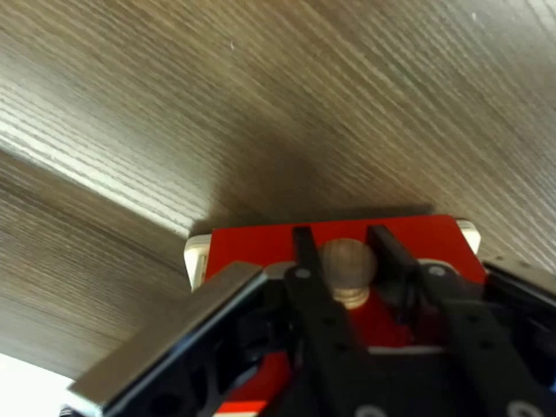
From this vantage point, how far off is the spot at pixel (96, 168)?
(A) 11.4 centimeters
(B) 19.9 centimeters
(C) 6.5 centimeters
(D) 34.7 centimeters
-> B
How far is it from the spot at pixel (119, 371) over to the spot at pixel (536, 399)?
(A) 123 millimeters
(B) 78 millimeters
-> B
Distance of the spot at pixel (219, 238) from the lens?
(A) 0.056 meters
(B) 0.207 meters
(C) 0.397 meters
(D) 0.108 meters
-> B
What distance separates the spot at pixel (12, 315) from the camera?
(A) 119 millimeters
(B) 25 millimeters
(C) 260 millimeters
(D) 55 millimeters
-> C
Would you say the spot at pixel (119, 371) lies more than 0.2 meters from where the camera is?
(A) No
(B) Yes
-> A
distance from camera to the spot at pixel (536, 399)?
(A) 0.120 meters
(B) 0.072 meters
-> B
